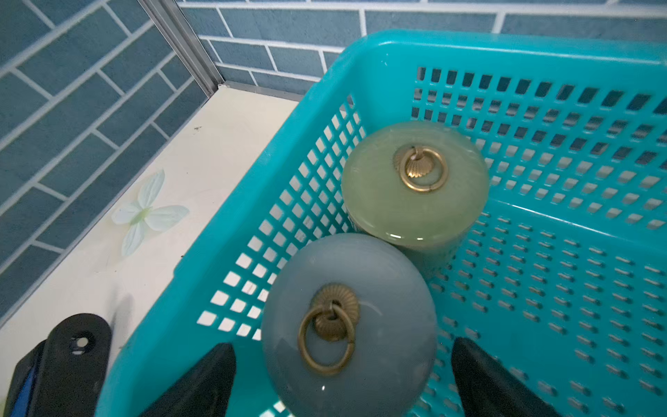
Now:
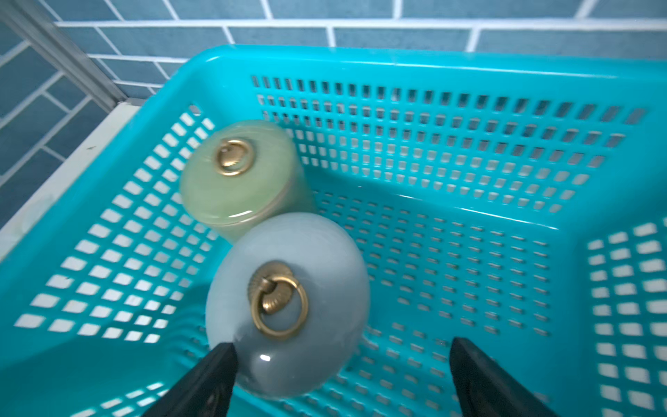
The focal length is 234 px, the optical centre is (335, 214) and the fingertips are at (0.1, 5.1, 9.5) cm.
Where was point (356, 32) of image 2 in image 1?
[538, 20]
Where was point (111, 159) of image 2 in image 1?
[283, 152]
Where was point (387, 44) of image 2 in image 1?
[576, 36]
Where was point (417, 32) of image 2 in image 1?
[633, 22]
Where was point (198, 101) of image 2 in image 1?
[354, 92]
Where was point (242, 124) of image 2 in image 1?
[414, 125]
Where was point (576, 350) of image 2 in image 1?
out of view
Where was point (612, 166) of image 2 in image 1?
out of view
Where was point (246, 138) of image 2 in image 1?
[436, 146]
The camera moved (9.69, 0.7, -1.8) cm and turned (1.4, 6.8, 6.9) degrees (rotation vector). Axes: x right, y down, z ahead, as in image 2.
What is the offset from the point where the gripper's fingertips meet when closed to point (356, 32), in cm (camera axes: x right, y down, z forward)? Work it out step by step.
Match in image 1: (538, 20)
Lens distortion: small
Without the rotation = (538, 20) rotated by (-1.4, -6.8, -6.9) degrees = (469, 26)
Shift in x = 469 − 356 = 113 px
Pixels from centre = 469 − 335 = 134 px
Depth = (focal length × move right − pixels from centre × move ahead) / shift = (234 × 9.69 − 134 × (-1.8)) / 113 = (2267.46 − (-241.2)) / 113 = 2508.66 / 113 = 22.2 cm
Right of the camera ≈ 1.9 cm
Down from the camera ≈ -16.2 cm
Offset = (right, down, depth) − fingertips = (1.9, -16.2, 22.2) − (0.1, 5.1, 9.5) = (1.8, -21.3, 12.7) cm
Would the fingertips close on that exact spot? no
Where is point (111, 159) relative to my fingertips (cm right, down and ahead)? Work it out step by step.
Match in image 1: (283, 152)
Lens distortion: small
Without the rotation = (283, 152) rotated by (-1.4, -6.8, -6.9) degrees = (246, 165)
Shift in x = 246 − 111 = 135 px
Pixels from centre = 246 − 335 = -89 px
Depth = (focal length × move right − pixels from centre × move ahead) / shift = (234 × 9.69 − (-89) × (-1.8)) / 135 = (2267.46 − 160.2) / 135 = 2107.26 / 135 = 15.6 cm
Right of the camera ≈ -15.0 cm
Down from the camera ≈ -3.5 cm
Offset = (right, down, depth) − fingertips = (-15.0, -3.5, 15.6) − (0.1, 5.1, 9.5) = (-15.1, -8.6, 6.1) cm
Would the fingertips close on that exact spot? no
